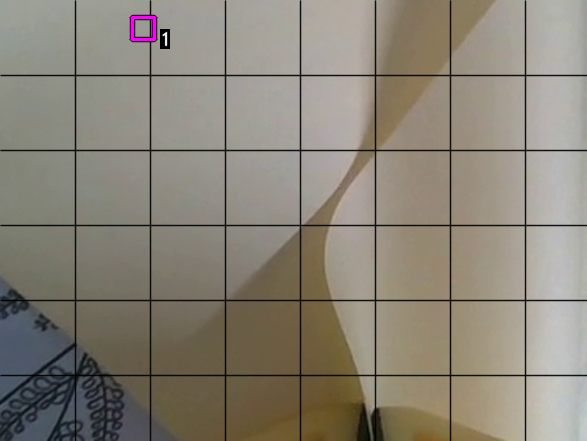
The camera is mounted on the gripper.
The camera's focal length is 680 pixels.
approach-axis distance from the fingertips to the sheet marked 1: 13 mm
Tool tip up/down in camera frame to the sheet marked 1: Up
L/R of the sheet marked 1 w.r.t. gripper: Left
